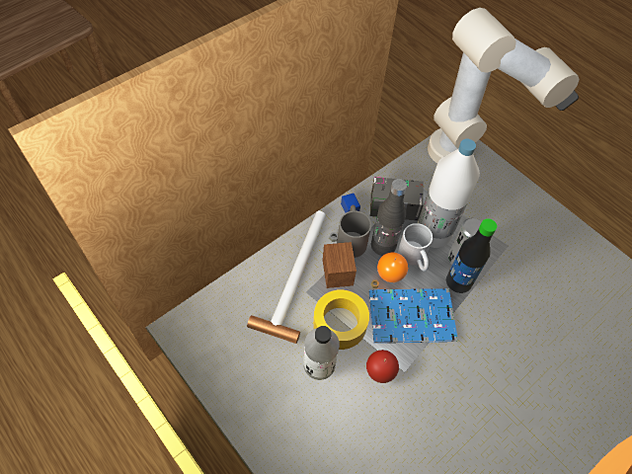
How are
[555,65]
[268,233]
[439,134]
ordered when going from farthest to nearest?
1. [268,233]
2. [439,134]
3. [555,65]

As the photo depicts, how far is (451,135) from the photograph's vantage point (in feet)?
4.506

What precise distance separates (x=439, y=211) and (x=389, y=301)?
0.223 metres

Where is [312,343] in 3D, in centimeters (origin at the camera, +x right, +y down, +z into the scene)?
(-0.6, 19.7, 105.1)

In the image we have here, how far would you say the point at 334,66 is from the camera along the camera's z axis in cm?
150.0

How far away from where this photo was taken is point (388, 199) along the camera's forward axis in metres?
1.172

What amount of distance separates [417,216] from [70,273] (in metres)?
1.416

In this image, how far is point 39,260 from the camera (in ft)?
7.086

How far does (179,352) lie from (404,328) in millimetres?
475

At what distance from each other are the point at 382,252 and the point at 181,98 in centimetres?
55.8

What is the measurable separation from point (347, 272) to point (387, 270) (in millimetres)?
92

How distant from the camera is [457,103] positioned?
4.305 ft

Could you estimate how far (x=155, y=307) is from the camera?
1.737 meters

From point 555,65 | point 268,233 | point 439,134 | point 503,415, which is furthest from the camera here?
point 268,233

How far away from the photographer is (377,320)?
1.215 meters

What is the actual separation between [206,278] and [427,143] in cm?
82.0

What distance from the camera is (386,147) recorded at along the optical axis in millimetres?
2526

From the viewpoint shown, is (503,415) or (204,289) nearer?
(503,415)

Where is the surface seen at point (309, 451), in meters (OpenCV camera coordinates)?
(-0.012, 0.408, 1.077)

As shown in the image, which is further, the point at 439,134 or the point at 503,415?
the point at 439,134

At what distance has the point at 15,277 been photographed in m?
2.116

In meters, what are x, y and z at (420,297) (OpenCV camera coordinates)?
(0.229, 0.134, 1.248)

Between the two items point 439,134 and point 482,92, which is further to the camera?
point 439,134
